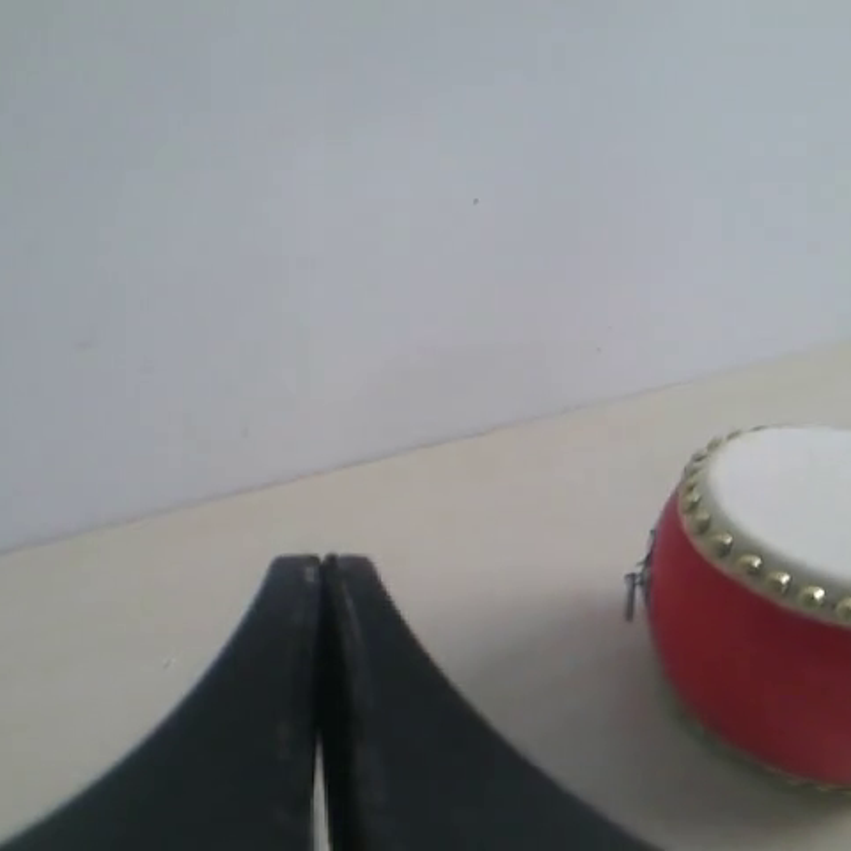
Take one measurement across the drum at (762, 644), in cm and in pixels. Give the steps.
Actual size ≈ 14.1 cm
Edge pixels: (762, 428), (762, 765)
Apparent size = 765 - 428 = 337 px
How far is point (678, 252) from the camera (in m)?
0.587
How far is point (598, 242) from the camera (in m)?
0.563
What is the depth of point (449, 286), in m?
0.543
